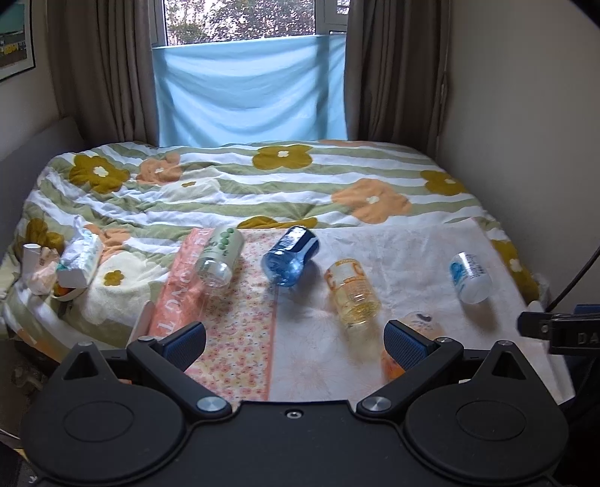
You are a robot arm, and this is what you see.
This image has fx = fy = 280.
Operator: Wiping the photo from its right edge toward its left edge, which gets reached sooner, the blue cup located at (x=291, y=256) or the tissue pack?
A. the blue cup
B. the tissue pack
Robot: A.
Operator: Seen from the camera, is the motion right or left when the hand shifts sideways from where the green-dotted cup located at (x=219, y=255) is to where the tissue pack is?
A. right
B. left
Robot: B.
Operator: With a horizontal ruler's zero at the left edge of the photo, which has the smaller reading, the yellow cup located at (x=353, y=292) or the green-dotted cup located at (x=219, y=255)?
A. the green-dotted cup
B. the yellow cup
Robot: A.
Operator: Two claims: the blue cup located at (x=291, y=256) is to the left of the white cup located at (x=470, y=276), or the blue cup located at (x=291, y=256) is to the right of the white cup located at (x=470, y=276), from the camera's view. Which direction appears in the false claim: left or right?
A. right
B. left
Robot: A.
